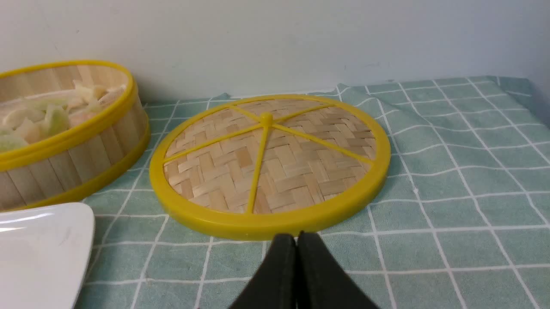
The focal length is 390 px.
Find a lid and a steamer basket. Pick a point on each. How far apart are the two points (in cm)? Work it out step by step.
Lid: pixel (268, 168), depth ~ 37.1 cm
Steamer basket: pixel (58, 170), depth ~ 38.0 cm
Difference in the image plane ~ 20.4 cm
Depth difference = 38.0 - 37.1 = 0.9 cm
Distance = sqrt(difference in the image plane**2 + depth difference**2) = sqrt(20.4**2 + 0.9**2) = 20.4 cm
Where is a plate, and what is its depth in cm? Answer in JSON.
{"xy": [46, 233], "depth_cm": 35.2}
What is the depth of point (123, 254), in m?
0.332
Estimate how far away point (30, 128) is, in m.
0.437
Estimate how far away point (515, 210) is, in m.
0.336
